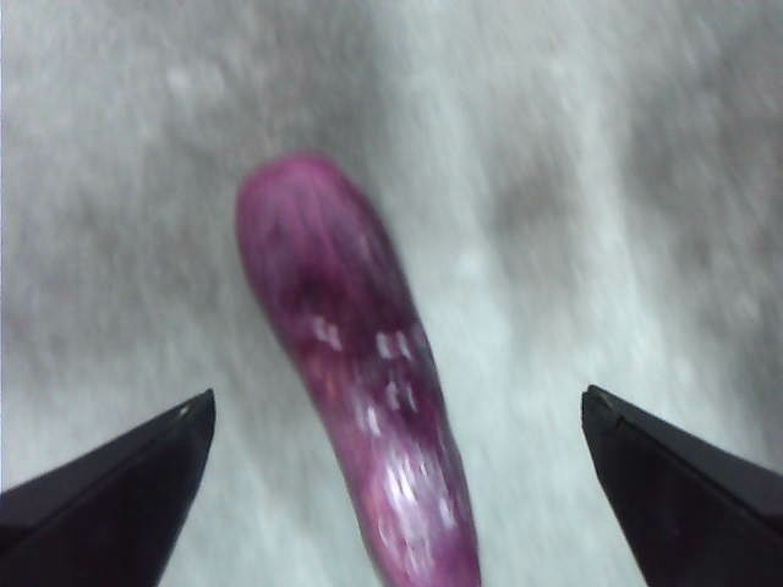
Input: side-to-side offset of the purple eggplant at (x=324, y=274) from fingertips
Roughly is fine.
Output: left by 2 cm
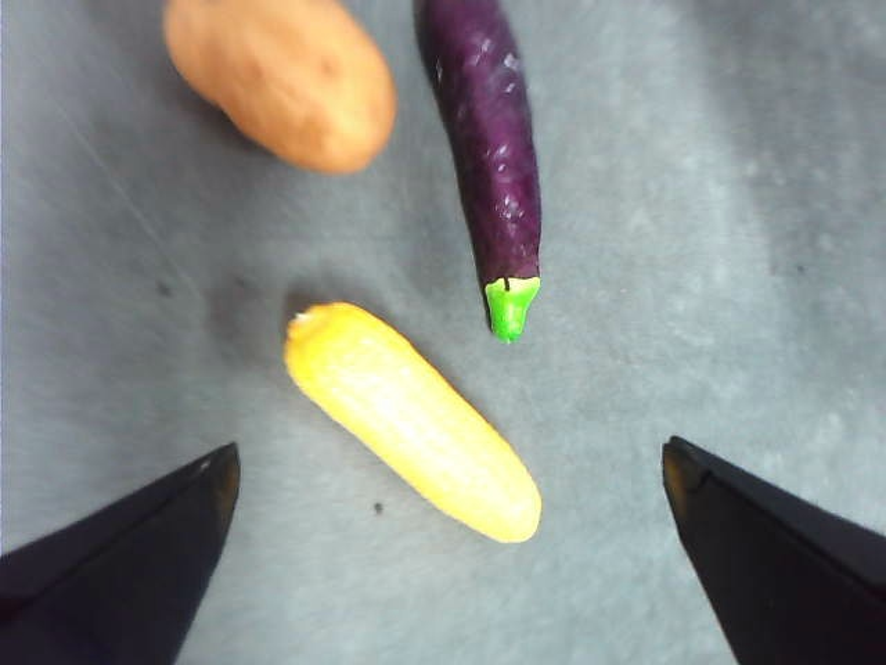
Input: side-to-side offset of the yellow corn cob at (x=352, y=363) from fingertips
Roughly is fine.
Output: left by 4 cm
